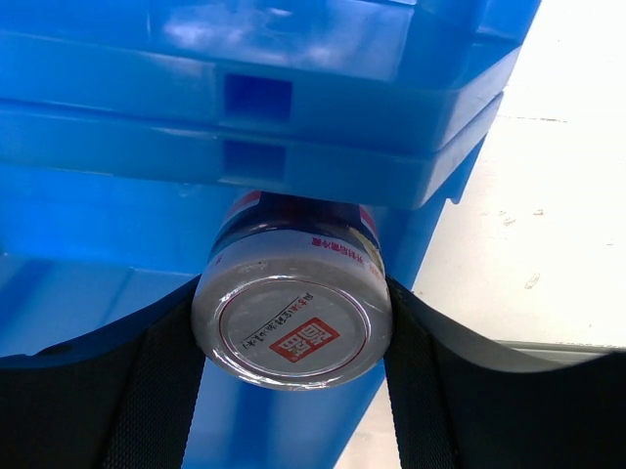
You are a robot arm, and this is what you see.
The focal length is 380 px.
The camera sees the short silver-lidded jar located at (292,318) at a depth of 11.0 centimeters.
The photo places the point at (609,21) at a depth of 14.9 centimeters.
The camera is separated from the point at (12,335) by 19.0 centimeters.
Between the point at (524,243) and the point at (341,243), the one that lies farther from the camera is the point at (524,243).
